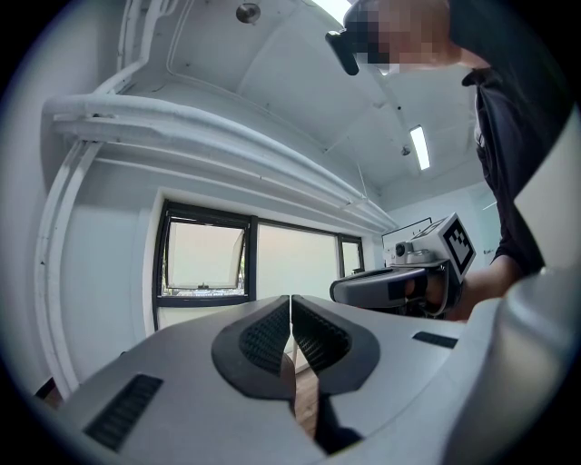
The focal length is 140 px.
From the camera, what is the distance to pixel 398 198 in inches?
128.64

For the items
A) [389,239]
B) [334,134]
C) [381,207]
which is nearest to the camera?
[334,134]

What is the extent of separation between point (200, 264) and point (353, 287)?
167.9 cm

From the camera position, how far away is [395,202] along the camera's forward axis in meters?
3.346

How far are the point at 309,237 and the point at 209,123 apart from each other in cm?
189.6

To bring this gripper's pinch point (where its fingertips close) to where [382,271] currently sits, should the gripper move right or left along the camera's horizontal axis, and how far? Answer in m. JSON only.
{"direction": "right", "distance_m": 0.122}

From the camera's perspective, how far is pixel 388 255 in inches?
95.01

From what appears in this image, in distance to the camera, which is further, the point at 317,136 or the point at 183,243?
the point at 317,136

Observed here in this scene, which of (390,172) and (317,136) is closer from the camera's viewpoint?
(317,136)

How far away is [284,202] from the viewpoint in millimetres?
1568

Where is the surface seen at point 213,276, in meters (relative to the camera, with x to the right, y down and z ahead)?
(-0.900, 0.544, 1.450)

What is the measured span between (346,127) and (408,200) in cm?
269.6

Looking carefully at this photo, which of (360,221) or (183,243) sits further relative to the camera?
(360,221)

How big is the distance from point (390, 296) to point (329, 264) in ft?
7.730

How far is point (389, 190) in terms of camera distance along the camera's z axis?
11.506ft

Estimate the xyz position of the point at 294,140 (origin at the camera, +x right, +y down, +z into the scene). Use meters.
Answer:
(0.065, -1.335, 1.809)

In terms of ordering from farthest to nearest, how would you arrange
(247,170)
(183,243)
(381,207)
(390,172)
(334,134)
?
(381,207) > (390,172) > (334,134) > (183,243) > (247,170)

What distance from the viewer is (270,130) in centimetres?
156.2

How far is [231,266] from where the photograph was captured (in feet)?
5.158

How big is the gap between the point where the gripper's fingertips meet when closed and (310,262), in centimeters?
204.4

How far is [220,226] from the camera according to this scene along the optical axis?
1348 mm

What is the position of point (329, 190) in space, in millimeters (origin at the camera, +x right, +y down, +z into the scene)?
(454, -471, 1532)

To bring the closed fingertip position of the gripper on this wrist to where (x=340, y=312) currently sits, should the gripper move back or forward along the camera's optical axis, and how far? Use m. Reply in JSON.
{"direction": "back", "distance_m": 0.038}

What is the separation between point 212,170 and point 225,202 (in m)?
0.325

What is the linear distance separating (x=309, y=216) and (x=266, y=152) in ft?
3.409

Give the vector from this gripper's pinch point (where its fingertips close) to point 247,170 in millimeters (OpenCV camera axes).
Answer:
(-364, -556, 951)

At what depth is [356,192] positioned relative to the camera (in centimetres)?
154.3
